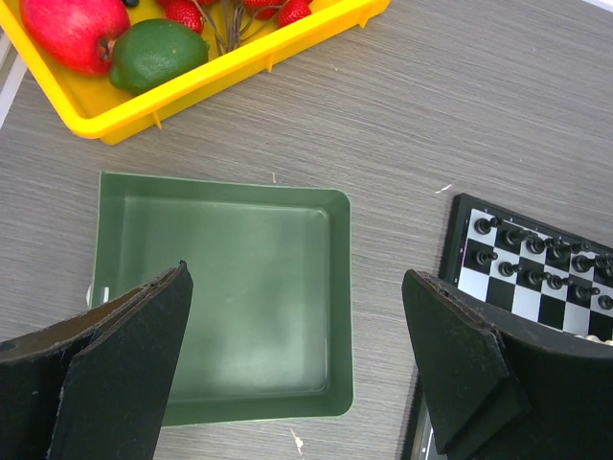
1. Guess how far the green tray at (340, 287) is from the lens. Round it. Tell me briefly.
33 centimeters from the camera.
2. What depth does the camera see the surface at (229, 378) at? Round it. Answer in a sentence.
That's 33 centimeters.
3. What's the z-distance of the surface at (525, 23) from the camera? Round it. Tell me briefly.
Depth: 47 centimeters.
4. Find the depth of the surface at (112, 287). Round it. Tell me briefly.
Roughly 31 centimeters.
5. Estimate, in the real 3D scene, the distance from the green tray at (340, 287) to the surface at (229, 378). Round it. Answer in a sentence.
They're about 12 centimeters apart.
